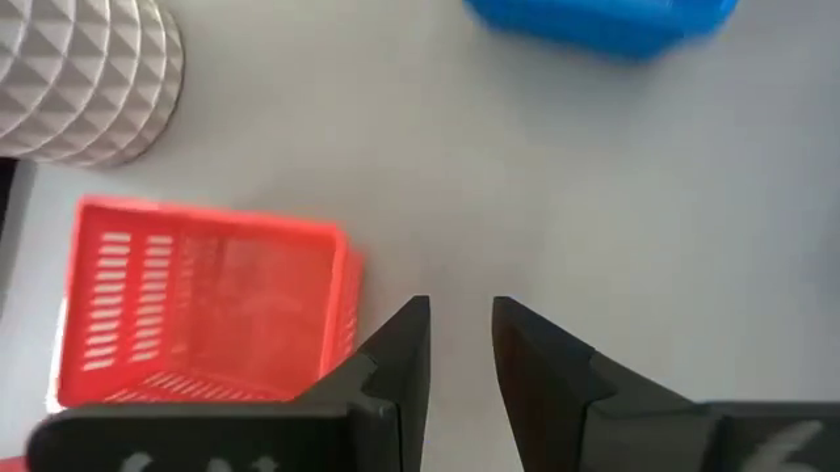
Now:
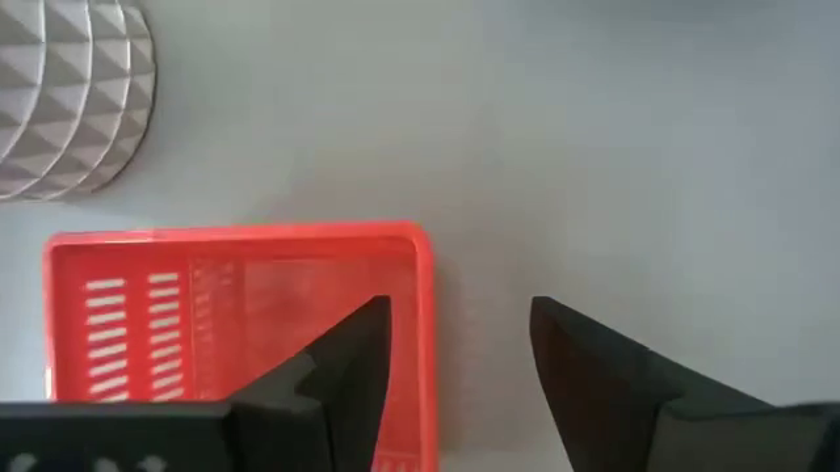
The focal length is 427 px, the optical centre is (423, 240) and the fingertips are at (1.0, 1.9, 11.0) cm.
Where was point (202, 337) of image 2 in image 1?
[184, 294]
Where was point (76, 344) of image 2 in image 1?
[86, 293]
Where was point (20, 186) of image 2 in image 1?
[61, 153]
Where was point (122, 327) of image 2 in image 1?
[122, 282]
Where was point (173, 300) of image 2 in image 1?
[164, 266]
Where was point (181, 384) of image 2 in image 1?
[159, 335]
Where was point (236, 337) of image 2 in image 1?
[205, 302]
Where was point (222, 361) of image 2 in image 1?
[193, 318]
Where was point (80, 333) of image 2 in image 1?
[91, 284]
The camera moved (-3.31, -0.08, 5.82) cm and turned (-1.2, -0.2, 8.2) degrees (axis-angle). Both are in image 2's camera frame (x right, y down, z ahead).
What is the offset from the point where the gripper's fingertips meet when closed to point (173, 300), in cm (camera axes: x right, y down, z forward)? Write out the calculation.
Match in image 1: (164, 266)
Lens distortion: small
With the camera's turn undone = (164, 266) rotated by (1.2, 0.2, -8.2) degrees = (172, 293)
Disparity in y = 293 - 300 = -7 px, too small to triangulate
Estimated depth ≈ 18.9 cm
Right of the camera = (x - centre x) × depth / focal length = (173 - 423) × 18.9 / 427 = -11.1 cm
Down from the camera = (y - centre y) × depth / focal length = (300 - 240) × 18.9 / 427 = 2.7 cm
Offset = (right, down, depth) - fingertips = (-11.1, 2.7, 18.9) - (1.0, 1.9, 11.0) = (-12.1, 0.8, 7.9) cm
Would the fingertips close on that exact spot? no
